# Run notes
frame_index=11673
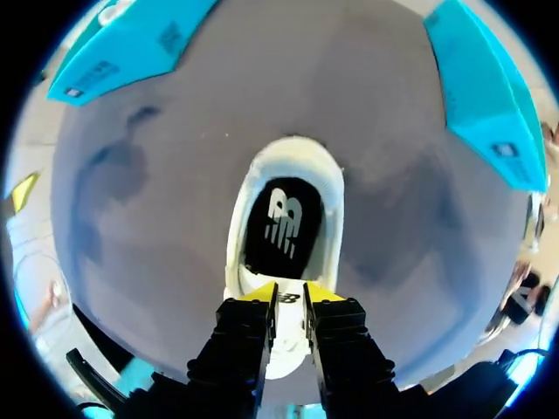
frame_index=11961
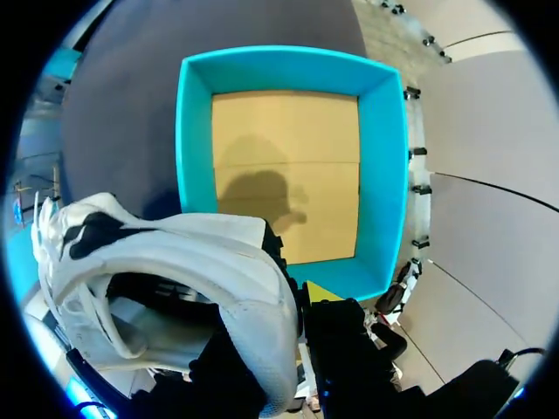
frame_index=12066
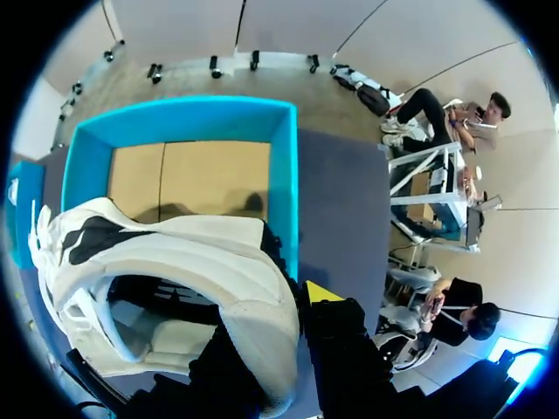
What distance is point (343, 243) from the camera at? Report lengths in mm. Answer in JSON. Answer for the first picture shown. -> {"result_mm": 204}
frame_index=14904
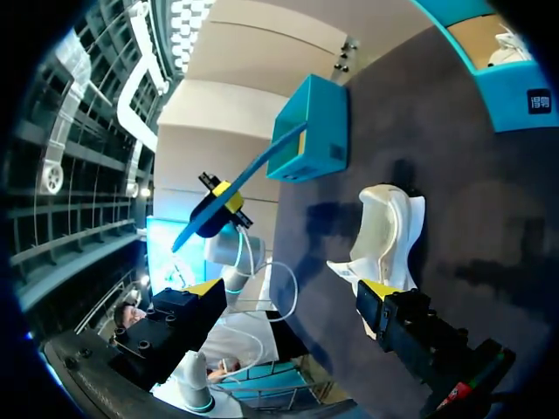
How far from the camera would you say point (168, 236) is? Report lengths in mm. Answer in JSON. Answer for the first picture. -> {"result_mm": 197}
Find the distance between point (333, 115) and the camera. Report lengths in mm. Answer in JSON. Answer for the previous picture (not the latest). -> {"result_mm": 1273}
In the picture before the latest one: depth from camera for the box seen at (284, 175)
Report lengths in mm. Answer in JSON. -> {"result_mm": 241}
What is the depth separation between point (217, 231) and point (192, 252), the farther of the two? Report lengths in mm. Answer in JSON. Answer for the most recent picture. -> {"result_mm": 1247}
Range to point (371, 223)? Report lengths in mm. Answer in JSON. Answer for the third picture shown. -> {"result_mm": 419}
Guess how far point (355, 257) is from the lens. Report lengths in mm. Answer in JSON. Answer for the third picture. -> {"result_mm": 405}
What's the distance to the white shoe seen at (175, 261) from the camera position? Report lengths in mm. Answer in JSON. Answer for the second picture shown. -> {"result_mm": 70}
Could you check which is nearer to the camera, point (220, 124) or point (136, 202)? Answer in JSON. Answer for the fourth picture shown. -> {"result": "point (220, 124)"}
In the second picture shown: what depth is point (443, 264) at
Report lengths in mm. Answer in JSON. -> {"result_mm": 1133}
